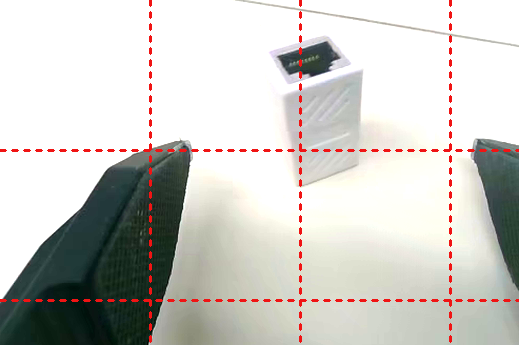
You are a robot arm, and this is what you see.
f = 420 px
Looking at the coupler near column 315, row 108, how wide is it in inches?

about 0.8 in

